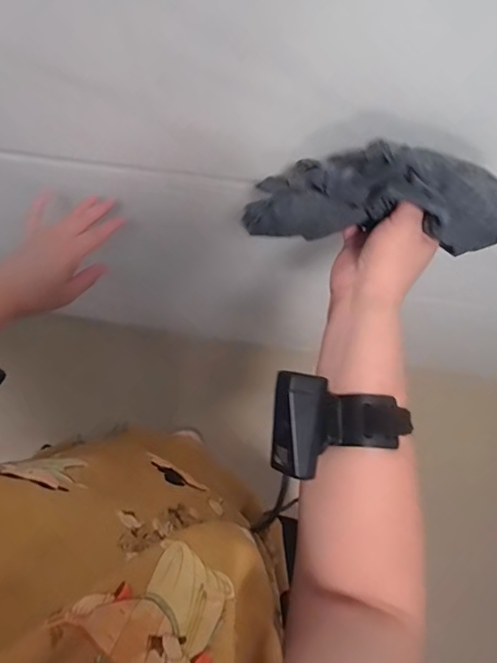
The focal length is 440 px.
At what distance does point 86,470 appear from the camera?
0.35 m

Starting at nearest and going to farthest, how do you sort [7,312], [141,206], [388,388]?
[388,388], [7,312], [141,206]

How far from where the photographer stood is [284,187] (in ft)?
1.25

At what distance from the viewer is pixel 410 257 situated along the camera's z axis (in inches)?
13.02

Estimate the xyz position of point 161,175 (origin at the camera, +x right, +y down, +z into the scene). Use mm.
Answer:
(-106, -190, 513)

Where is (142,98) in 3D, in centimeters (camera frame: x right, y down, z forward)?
(-10.3, -22.8, 40.3)

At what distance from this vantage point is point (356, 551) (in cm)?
30.1

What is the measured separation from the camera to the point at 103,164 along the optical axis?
1.643 feet

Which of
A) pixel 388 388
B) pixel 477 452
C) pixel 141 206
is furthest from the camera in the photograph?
pixel 477 452

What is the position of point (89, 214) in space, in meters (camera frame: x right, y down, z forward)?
(-0.180, -0.134, 0.481)

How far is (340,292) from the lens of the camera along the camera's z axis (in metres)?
0.35

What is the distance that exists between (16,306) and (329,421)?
319 mm

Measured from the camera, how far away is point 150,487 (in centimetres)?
36.2

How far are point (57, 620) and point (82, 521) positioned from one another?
0.298 ft

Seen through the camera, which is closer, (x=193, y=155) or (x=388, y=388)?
(x=388, y=388)

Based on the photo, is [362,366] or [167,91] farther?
[167,91]

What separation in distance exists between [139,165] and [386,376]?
366 mm

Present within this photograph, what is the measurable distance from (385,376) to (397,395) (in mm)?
16

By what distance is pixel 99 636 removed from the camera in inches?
7.60

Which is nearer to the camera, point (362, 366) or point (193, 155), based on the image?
point (362, 366)

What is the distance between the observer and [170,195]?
554mm

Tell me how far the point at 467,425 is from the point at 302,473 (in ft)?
7.50
